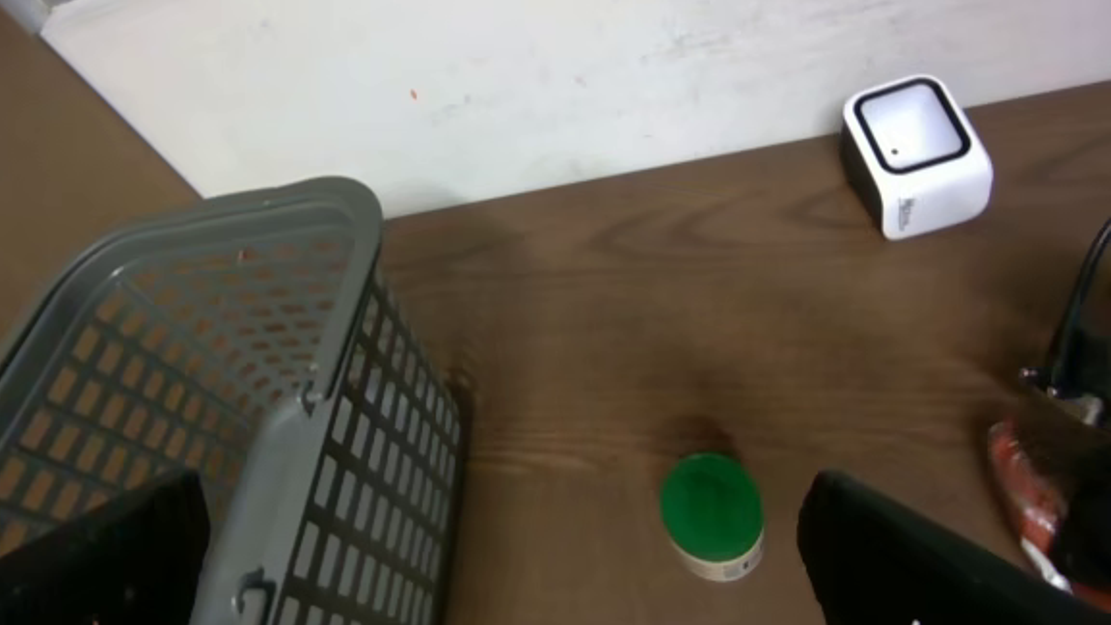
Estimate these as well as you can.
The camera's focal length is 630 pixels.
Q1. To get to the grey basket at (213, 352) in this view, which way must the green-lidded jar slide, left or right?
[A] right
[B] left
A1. [B] left

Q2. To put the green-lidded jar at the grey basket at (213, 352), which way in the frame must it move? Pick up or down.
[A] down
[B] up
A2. [B] up

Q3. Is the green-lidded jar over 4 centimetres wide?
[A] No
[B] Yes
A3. [B] Yes

